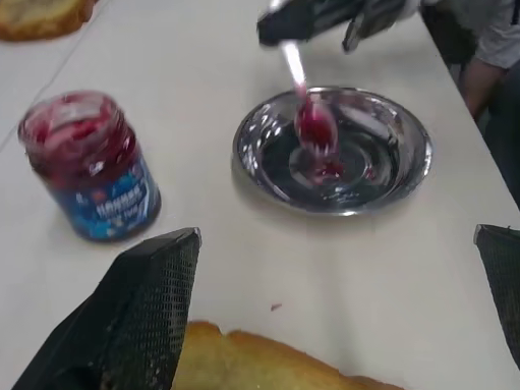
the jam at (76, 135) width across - 5 cm
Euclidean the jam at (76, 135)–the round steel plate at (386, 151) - 21 cm
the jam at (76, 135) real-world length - 9 cm
